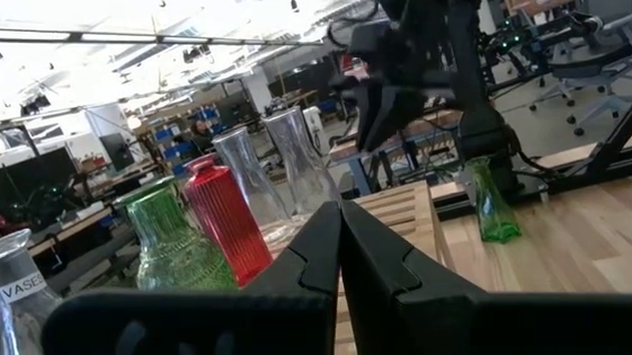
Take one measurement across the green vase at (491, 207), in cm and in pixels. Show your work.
Physical size ≈ 13.6 cm
Opposite edges: (474, 159), (503, 242)
Size in the image = √((503 − 474)² + (242 − 159)²) = 88 px
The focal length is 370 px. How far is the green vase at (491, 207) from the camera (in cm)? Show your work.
Distance from the camera = focal length × physical size / size in the image = 370 × 13.6 / 88 = 57.2 cm
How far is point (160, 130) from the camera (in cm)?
513.8
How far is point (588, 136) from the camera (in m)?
2.72
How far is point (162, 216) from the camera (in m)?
0.28
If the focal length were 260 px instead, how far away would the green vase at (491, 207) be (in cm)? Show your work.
Distance from the camera = focal length × physical size / size in the image = 260 × 13.6 / 88 = 40.2 cm
